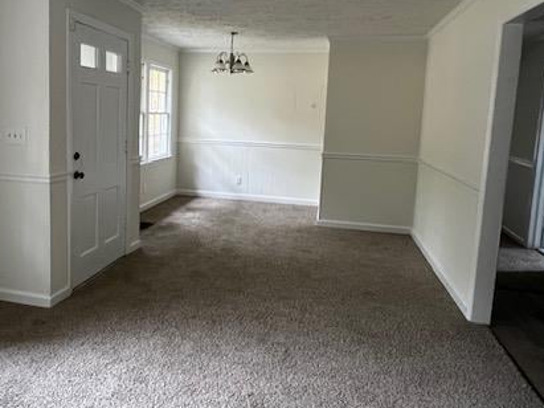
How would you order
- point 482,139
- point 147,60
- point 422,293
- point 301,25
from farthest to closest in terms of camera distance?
point 147,60, point 301,25, point 422,293, point 482,139

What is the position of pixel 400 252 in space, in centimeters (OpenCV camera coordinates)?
(133, 49, 485)

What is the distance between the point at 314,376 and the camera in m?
2.50

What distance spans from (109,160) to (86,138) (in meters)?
0.40

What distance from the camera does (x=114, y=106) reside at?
356cm

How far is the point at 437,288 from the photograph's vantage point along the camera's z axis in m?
3.92

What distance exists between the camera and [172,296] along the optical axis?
132 inches

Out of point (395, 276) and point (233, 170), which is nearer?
point (395, 276)

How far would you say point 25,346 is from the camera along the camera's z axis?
2504 millimetres

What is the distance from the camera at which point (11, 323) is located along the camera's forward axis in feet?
8.94

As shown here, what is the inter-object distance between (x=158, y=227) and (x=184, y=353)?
111 inches

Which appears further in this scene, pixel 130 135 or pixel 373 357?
pixel 130 135

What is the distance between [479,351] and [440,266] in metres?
1.36

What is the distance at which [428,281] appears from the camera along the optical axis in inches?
160

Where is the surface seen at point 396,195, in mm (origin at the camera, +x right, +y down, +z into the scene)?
(1494, -126, 5517)

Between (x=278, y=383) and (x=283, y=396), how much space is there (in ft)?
0.36

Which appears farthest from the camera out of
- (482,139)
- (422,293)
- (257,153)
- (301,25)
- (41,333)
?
(257,153)

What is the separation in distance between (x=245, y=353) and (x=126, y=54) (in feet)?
8.71

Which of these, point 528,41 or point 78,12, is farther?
point 528,41

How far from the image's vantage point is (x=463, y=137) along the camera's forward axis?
143 inches

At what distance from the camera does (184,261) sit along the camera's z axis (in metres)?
4.11

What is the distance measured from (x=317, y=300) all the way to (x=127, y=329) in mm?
1448

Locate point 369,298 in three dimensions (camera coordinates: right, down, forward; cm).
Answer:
(75, 73, 359)
